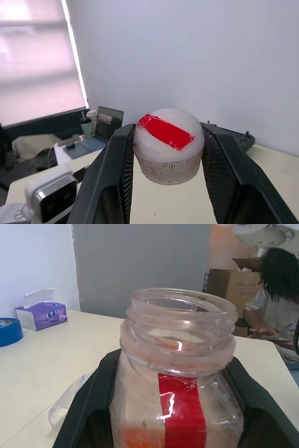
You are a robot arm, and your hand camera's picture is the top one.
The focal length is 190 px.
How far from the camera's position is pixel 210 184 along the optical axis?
0.082 meters

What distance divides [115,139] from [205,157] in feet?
0.144

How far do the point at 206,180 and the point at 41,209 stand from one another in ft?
0.661

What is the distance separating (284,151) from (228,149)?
669 mm

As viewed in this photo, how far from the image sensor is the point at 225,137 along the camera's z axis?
0.076 metres

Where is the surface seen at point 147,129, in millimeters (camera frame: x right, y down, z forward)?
(0, 8, 88)

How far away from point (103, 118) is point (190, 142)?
49.83 inches

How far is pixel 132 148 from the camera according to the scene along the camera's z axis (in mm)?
86

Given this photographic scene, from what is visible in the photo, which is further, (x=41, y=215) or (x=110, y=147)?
(x=41, y=215)

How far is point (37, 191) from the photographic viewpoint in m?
0.206

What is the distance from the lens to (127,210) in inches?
2.62

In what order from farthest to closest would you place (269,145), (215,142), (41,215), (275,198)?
(269,145) → (41,215) → (215,142) → (275,198)

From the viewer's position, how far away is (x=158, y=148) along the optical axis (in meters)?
0.082

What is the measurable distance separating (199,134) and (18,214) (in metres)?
0.292

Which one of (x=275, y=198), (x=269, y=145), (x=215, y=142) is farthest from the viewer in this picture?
(x=269, y=145)

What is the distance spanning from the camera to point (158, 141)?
83 millimetres

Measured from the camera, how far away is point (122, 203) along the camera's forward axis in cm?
6.0

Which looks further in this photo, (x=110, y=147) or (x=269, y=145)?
(x=269, y=145)

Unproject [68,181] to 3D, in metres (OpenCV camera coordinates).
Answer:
(-0.096, 0.085, 0.221)

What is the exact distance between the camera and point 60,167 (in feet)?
0.754

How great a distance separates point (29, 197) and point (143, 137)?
0.197 meters

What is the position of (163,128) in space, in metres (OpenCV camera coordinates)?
(0.007, 0.008, 0.086)

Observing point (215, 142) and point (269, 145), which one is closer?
point (215, 142)
